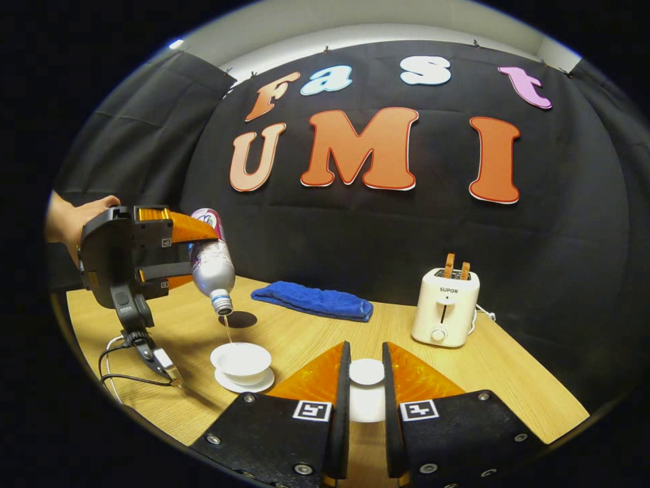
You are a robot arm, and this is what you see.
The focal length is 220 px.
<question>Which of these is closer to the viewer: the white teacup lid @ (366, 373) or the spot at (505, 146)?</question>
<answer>Looks like the white teacup lid @ (366, 373).</answer>
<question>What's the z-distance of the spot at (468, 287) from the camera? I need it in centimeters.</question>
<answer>It's about 31.7 centimeters away.</answer>
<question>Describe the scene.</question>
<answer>A wooden table in front of a black curtain holds a white cup on a saucer, a folded blue cloth and a toaster with bread in it. On the left, a hand-held gripper tilts a bottle over the cup, while another gripper reaches in from the bottom. Colourful letters on the curtain spell "Fast UMI".</answer>
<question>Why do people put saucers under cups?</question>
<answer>To catch drips and spills</answer>
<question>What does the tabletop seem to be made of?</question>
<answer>Light-coloured wood</answer>
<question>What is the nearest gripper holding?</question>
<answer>A small white round object</answer>
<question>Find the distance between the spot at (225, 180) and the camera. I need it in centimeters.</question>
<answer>Estimated at 89.1 centimeters.</answer>
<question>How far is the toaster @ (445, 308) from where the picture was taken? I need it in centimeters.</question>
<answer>34.0 centimeters, roughly.</answer>
